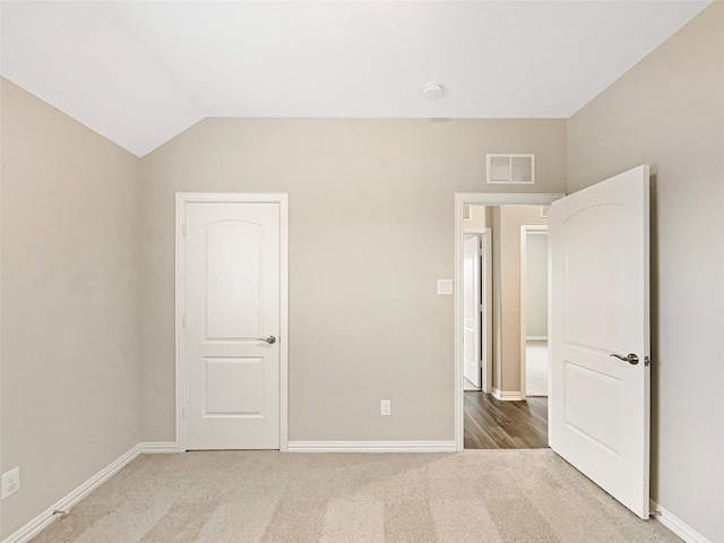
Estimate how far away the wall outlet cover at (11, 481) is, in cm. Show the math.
Edge pixels: (18, 466), (3, 499)
Actual size ≈ 18.5 cm
Size in the image = √((18 − 3)² + (499 − 466)²) = 36 px
Focal length ≈ 380 px
Depth = focal length × actual size / size in the image = 380 × 18.5 / 36 = 195.3 cm
